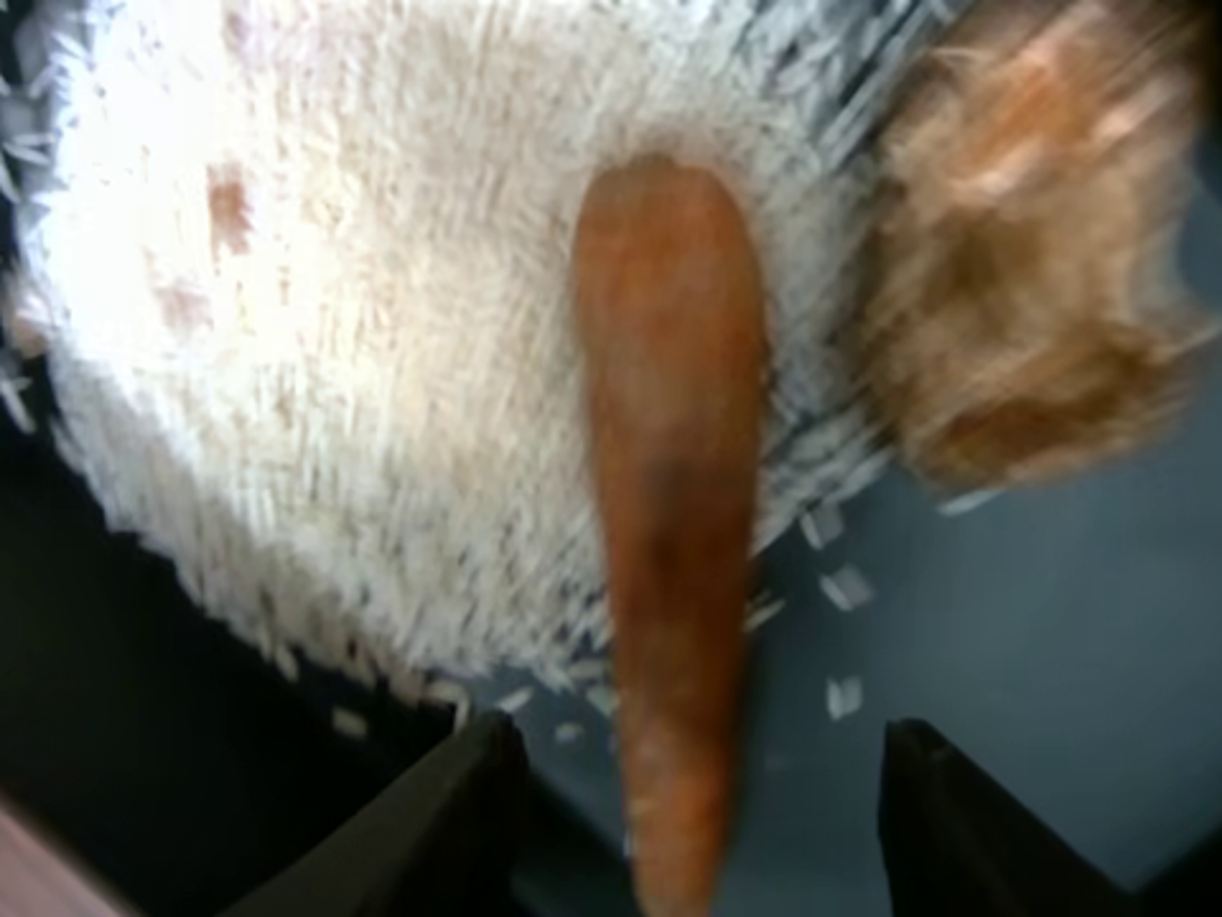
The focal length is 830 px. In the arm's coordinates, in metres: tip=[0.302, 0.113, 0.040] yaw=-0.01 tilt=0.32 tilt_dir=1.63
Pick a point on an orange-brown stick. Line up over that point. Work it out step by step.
Orange-brown stick: at (665, 266)
Spot straight below the gripper: (703, 668)
Offset right in the picture ≈ -0.006 m
Offset up in the picture ≈ 0.057 m
Picture right, in the arm's axes = (cos(yaw), sin(yaw)) = (cos(-0.01), sin(-0.01)) = (1.000, -0.010)
Picture up, in the arm's axes = (-sin(yaw), cos(yaw)) = (0.010, 1.000)
Move = offset right × picture right + offset up × picture up = -0.006 × (1.000, -0.010) + 0.057 × (0.010, 1.000) = (-0.005, 0.057) m
Goal = tip + move = (0.302, 0.113) + (-0.005, 0.057) = (0.297, 0.170) m
Distance to move = √((-0.005)² + 0.057²) = 0.057 m
Lined up before moving (within 0.02 m)? 0.057 ≥ 0.02, so no
